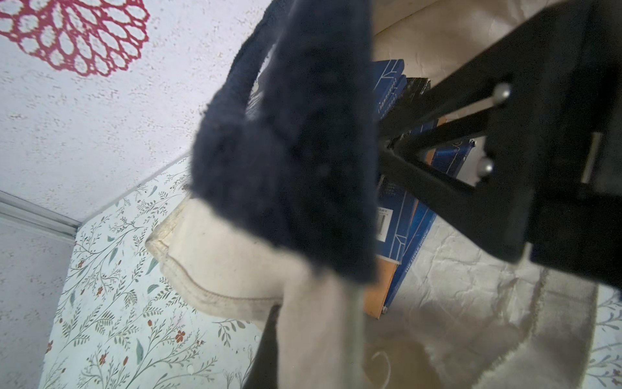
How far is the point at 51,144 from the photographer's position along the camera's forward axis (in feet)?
1.386

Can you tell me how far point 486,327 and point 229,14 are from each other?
516 millimetres

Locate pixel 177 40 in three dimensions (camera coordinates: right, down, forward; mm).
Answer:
(-207, -249, 381)

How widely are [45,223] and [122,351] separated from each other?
38.9cm

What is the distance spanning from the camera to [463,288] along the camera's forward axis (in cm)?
18.5

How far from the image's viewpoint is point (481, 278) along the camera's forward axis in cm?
18.2

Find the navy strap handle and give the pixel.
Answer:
(295, 135)

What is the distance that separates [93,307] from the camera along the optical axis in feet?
1.267

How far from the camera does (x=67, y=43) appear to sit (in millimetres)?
337

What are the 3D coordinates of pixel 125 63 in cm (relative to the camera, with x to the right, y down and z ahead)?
(-29.6, -21.1, 37.9)

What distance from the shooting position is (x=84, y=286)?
42.6cm

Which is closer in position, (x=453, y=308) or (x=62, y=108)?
(x=453, y=308)

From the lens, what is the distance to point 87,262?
0.456 m

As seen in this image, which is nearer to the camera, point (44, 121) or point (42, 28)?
point (42, 28)

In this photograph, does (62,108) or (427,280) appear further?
(62,108)

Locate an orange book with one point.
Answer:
(376, 289)

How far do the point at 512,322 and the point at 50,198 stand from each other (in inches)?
31.31

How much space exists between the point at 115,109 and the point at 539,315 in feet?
2.074

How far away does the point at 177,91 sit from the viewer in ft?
1.432
